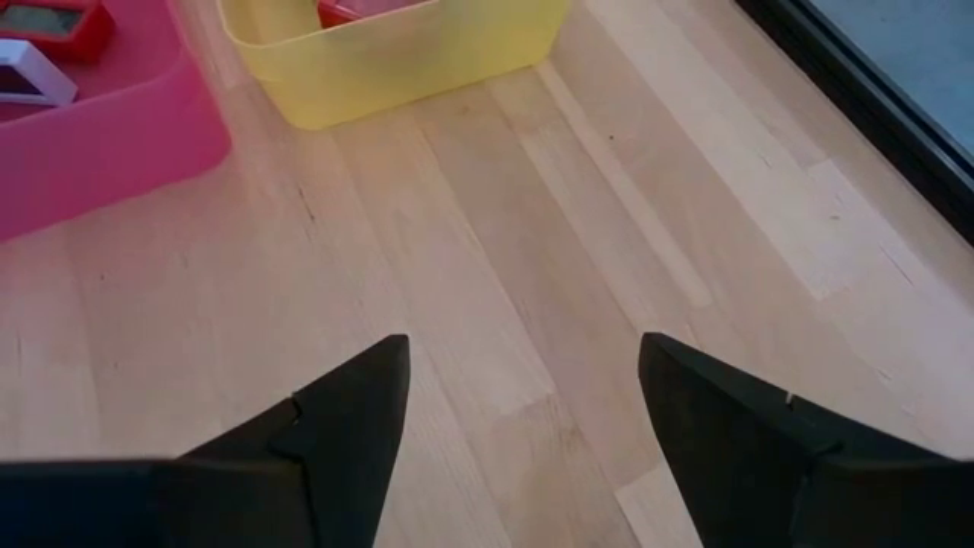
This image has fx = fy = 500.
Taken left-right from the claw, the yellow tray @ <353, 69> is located 7.8 centimeters to the left.
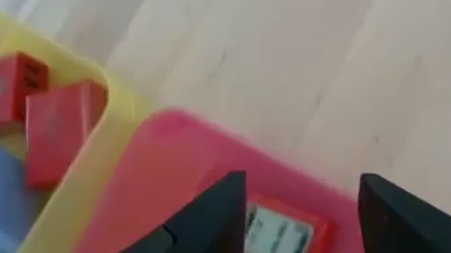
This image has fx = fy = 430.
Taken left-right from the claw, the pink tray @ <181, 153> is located 5.0 centimeters to the left.
